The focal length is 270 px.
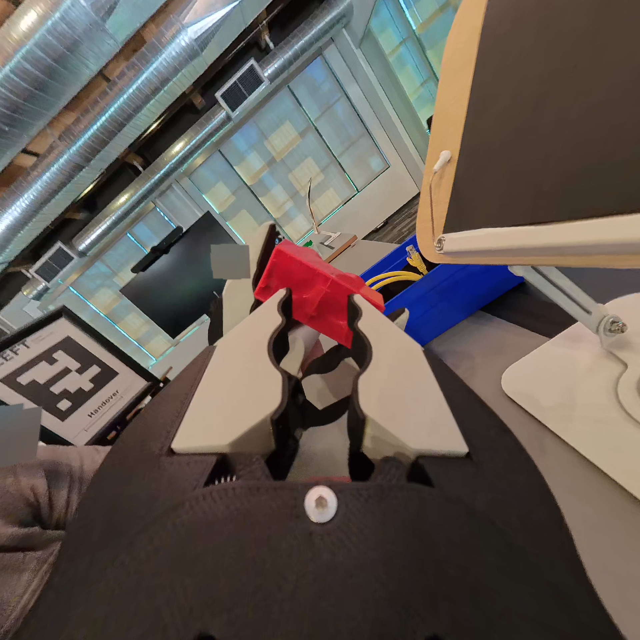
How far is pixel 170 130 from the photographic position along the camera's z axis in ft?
13.22

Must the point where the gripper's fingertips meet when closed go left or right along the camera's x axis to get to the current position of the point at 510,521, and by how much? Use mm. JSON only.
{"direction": "right", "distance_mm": 36}

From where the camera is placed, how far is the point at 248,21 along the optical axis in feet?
8.61

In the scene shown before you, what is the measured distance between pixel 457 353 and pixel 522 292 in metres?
0.13

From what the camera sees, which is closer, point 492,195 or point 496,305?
point 492,195

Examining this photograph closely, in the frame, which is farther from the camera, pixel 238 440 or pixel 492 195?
pixel 492 195

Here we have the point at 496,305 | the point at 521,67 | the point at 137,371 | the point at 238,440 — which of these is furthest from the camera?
the point at 137,371

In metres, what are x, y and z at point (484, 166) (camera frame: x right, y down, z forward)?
(0.119, -0.111, 0.194)

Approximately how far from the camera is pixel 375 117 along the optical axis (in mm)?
4540

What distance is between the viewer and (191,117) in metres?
4.02

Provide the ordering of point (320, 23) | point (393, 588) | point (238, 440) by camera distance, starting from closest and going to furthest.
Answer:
point (393, 588) → point (238, 440) → point (320, 23)

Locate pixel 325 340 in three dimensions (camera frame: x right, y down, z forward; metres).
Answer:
(0.013, 0.053, 0.691)

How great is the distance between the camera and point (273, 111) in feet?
14.56

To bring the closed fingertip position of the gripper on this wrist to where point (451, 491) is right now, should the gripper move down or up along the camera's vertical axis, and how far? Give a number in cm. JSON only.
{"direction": "down", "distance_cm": 5.0}

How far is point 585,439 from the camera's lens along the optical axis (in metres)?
0.21

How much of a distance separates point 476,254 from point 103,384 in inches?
33.88

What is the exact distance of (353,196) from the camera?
4951 millimetres

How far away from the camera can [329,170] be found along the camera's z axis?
188.80 inches

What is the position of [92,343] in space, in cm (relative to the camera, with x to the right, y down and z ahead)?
(-59.7, 6.1, 70.5)

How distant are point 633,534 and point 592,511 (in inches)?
0.74

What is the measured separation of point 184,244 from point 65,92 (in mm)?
1716

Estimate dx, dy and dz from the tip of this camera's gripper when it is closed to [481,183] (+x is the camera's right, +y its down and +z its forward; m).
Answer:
(0.117, -0.085, 0.043)

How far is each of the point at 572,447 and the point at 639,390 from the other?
6.5 cm

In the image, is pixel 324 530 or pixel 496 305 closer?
pixel 324 530

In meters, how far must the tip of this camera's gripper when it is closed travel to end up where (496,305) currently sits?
0.35

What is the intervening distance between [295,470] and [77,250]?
5.33 m

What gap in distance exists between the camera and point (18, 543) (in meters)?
0.27
